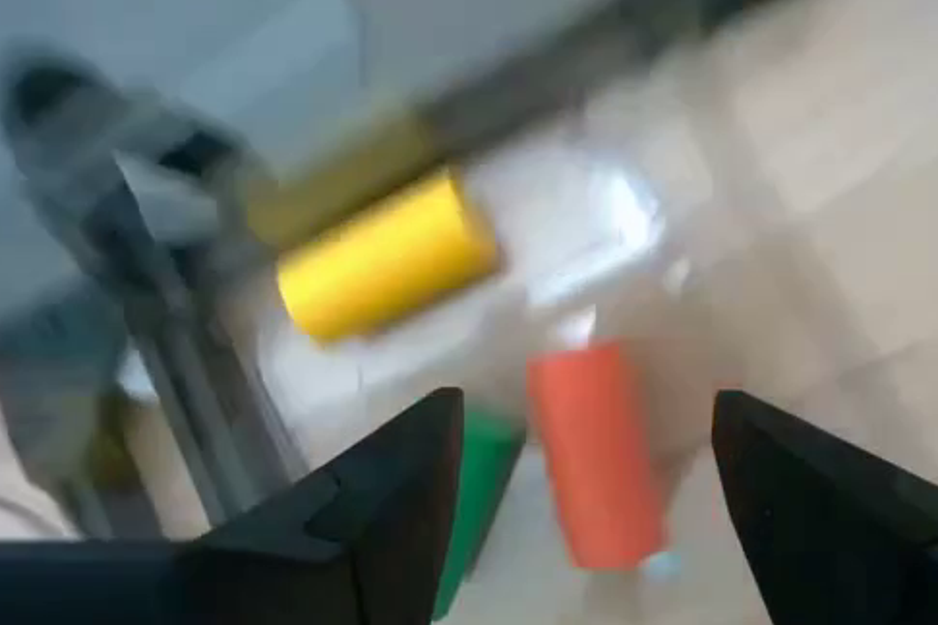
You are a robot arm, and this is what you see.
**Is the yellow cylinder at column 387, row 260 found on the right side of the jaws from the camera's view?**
no

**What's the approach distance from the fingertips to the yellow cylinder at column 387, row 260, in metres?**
0.072

